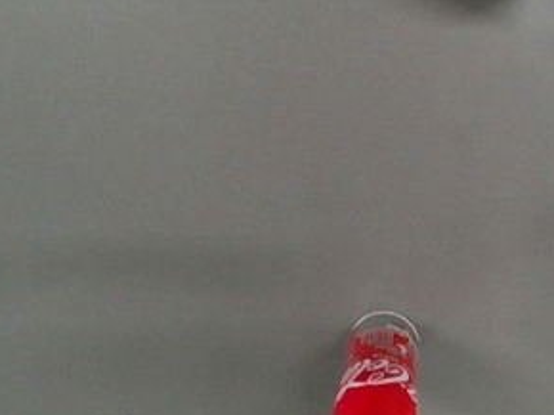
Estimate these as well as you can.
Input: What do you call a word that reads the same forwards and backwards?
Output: A palindrome
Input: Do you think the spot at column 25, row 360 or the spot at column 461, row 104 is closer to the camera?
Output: spot at column 461, row 104
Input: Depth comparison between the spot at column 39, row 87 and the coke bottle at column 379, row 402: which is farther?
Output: spot at column 39, row 87
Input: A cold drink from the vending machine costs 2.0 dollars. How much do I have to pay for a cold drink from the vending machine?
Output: A cold drink from the vending machine costs 2.0 dollars.
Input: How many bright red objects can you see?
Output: Just one
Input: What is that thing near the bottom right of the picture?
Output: A Coca-Cola can
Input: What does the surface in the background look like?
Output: Plain and grey
